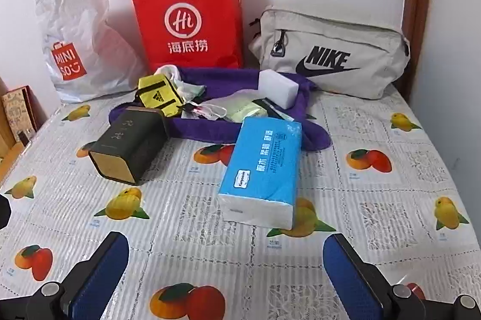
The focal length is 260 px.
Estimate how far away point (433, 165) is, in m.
0.36
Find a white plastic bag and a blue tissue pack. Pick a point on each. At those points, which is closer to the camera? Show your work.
White plastic bag: pixel (88, 61), depth ≈ 49.9 cm
Blue tissue pack: pixel (257, 194), depth ≈ 28.9 cm
Comparison: 28.9 < 49.9
Answer: blue tissue pack
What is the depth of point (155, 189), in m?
0.38
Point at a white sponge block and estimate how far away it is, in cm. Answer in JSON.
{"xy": [276, 86], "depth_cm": 47.8}
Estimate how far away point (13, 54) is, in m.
0.66
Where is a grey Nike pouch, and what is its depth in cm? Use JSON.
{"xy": [349, 53], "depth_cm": 47.8}
